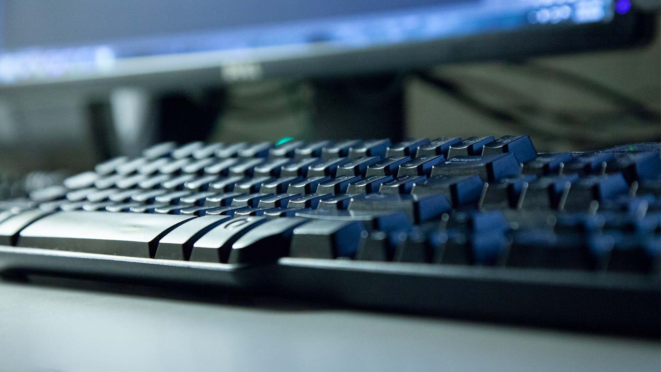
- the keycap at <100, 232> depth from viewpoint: 51 centimeters
